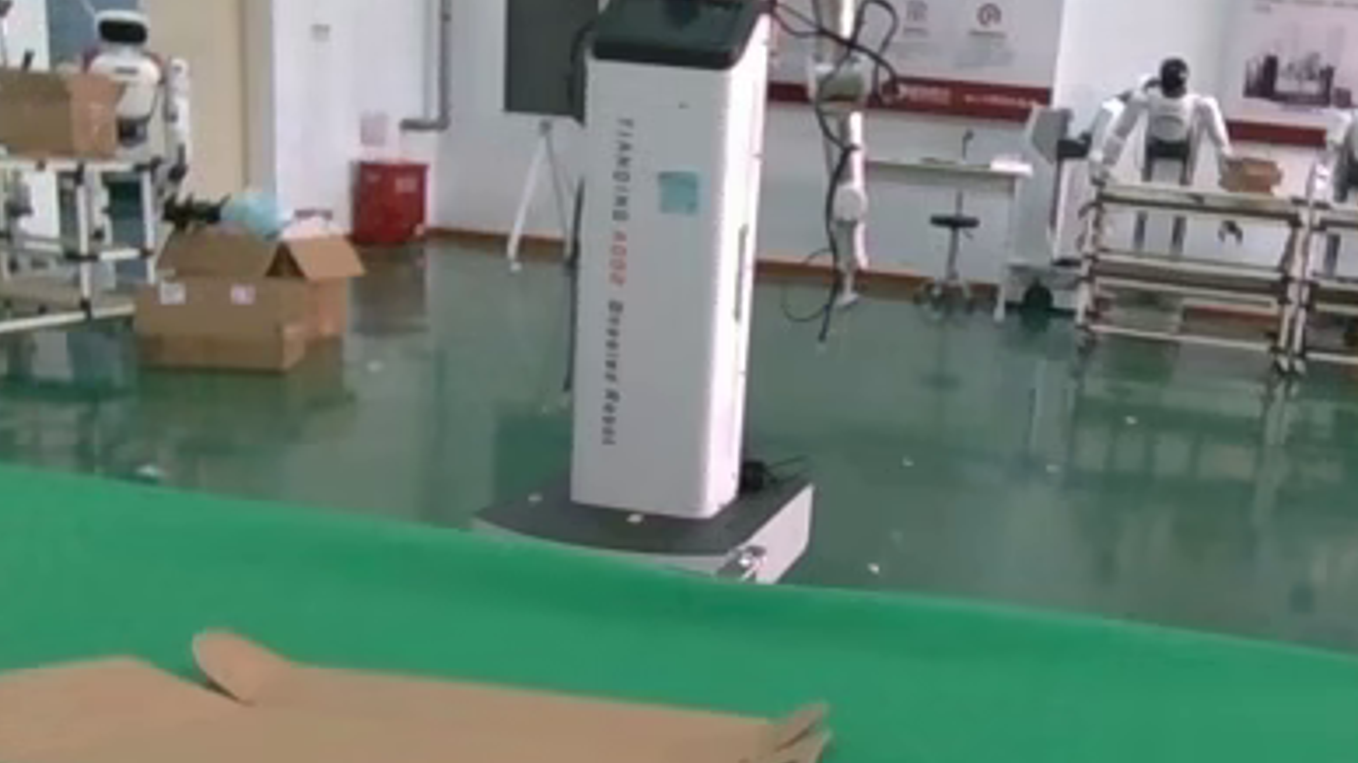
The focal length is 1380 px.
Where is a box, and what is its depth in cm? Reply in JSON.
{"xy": [43, 113], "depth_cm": 468.0}
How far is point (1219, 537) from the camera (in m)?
3.76
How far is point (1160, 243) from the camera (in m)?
6.19
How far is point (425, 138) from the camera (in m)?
7.20
